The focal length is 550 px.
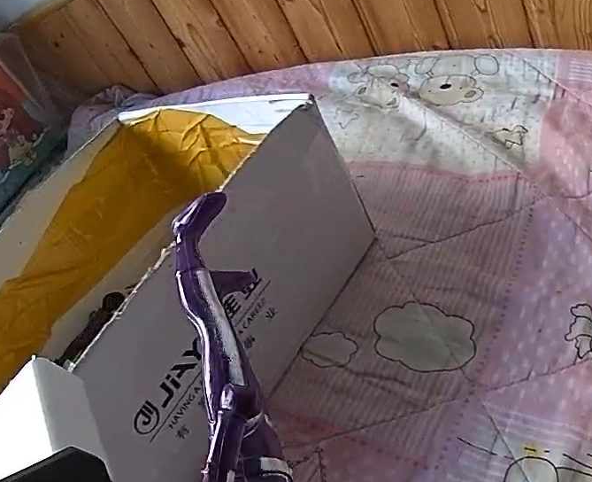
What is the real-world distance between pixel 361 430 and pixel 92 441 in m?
0.182

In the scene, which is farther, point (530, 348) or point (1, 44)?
point (1, 44)

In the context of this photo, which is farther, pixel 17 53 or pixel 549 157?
pixel 17 53

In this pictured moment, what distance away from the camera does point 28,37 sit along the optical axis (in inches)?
32.35

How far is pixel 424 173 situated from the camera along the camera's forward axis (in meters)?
0.409

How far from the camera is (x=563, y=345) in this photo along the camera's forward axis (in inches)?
10.52

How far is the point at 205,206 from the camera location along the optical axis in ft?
0.445

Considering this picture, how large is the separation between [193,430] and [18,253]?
0.778 feet

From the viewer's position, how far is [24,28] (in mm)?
807

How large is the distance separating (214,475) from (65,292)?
1.268 ft

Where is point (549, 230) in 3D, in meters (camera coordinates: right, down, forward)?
(0.162, -0.013, 0.324)

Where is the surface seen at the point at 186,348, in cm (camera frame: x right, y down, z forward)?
(-5.4, 5.2, 26.2)

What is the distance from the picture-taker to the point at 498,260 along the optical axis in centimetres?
32.6

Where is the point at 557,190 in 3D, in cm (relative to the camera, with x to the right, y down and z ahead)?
(17.9, -4.2, 34.7)

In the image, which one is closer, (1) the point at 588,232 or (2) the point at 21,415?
(2) the point at 21,415

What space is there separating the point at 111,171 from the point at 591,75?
435 mm

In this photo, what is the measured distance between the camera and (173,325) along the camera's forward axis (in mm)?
254

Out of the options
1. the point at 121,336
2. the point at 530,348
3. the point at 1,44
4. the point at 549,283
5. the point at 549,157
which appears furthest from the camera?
the point at 1,44

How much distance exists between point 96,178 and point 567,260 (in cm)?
37.3

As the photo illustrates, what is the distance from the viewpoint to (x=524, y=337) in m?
0.282

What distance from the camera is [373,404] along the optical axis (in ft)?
0.945

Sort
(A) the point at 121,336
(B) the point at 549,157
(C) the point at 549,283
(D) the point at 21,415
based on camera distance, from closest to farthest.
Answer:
(D) the point at 21,415 → (A) the point at 121,336 → (C) the point at 549,283 → (B) the point at 549,157

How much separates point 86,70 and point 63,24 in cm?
9.6
